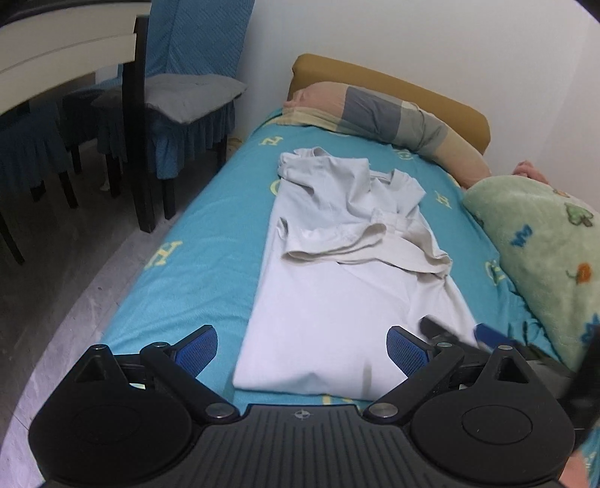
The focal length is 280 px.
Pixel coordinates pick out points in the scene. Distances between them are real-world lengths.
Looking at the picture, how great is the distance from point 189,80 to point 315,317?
0.959 m

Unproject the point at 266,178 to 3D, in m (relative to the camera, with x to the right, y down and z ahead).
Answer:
(-0.062, -0.139, 0.452)

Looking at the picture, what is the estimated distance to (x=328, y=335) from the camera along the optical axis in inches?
8.83

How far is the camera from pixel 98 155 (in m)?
1.136

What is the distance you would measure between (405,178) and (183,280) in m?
0.438

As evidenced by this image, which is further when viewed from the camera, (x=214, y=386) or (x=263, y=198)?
(x=263, y=198)

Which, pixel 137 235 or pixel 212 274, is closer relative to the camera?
pixel 212 274

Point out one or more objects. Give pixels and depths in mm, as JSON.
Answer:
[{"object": "bed", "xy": [195, 240], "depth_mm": 328}, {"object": "white shirt", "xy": [338, 285], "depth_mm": 269}, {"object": "pillow", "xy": [379, 109], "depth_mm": 672}]

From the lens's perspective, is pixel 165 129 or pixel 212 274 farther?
pixel 165 129

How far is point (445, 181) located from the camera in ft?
2.110

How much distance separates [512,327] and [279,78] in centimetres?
119.0

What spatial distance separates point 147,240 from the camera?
0.831 meters

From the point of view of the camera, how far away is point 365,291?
27.2 cm

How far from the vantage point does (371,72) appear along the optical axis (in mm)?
870

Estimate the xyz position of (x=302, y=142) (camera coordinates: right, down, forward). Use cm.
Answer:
(-0.3, -26.6, 58.7)

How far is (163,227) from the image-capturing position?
88.6cm

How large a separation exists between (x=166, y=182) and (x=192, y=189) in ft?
0.742

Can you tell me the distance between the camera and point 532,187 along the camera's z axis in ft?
1.420
